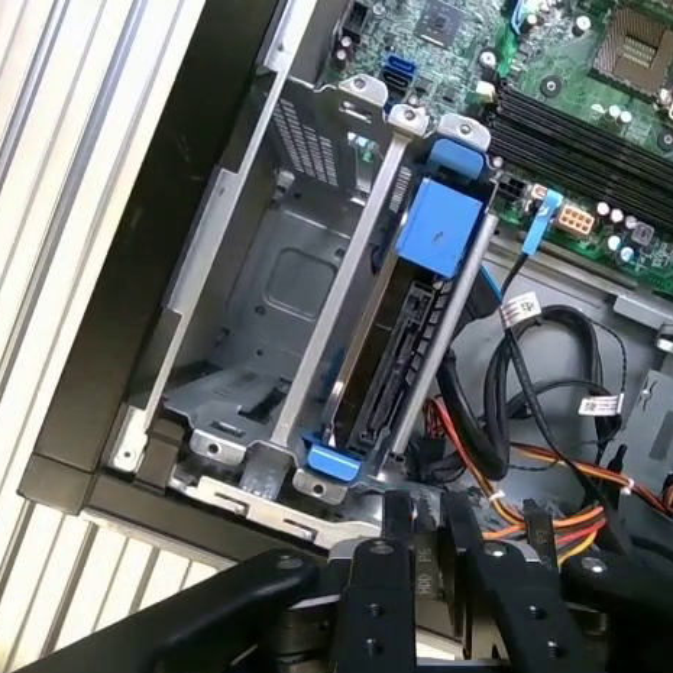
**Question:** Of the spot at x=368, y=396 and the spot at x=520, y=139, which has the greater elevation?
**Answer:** spot at x=368, y=396

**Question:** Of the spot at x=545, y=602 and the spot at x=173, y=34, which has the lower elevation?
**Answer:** spot at x=173, y=34

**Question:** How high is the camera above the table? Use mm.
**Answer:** 342

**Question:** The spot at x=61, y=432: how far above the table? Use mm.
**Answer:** 174

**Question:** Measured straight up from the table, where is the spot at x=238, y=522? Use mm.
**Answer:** 170

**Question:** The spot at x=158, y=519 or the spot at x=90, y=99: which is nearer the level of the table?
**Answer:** spot at x=90, y=99

